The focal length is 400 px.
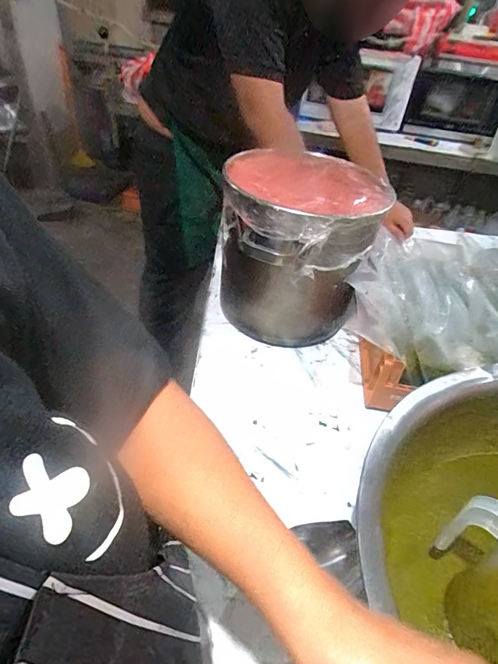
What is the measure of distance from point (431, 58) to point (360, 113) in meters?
1.485

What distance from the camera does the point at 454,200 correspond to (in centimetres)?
237.6

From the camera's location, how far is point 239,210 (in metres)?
0.655

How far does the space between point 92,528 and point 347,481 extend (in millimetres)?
503

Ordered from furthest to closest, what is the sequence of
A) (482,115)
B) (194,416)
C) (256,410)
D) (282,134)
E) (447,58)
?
(482,115) > (447,58) > (282,134) > (256,410) > (194,416)

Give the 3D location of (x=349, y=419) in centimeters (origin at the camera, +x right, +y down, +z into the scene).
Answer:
(17.5, 15.3, 69.5)

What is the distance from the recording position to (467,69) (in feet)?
6.697

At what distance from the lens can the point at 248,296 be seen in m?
0.807

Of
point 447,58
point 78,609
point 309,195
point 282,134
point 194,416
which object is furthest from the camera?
point 447,58

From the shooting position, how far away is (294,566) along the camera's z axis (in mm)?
216

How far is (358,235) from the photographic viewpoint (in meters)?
0.653

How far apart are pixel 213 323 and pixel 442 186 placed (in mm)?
2060

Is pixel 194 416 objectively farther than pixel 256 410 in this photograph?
No

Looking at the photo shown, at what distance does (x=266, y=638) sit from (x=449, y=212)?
260.3cm

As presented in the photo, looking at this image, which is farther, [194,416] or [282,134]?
[282,134]

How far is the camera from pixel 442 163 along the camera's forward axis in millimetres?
2147

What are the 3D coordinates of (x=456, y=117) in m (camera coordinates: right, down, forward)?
(1.131, -1.171, 2.175)

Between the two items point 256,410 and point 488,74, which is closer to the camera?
point 256,410

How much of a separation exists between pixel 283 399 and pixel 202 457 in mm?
472

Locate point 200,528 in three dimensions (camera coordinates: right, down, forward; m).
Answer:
(-0.028, 0.115, 0.232)

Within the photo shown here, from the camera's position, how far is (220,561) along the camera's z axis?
0.225m

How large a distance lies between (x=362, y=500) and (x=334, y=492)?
190 mm

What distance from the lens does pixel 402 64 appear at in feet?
6.228
